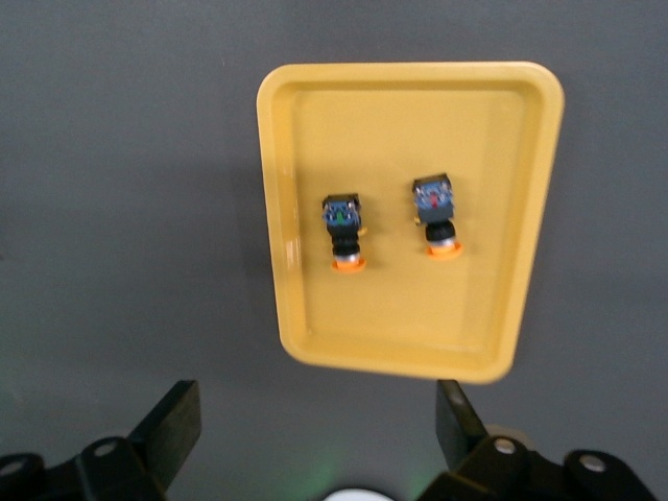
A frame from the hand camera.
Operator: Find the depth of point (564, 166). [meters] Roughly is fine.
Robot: 0.37 meters.
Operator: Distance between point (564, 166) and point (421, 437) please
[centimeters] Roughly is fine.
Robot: 39 centimeters.
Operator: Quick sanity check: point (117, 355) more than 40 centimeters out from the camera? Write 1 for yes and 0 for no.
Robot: 1
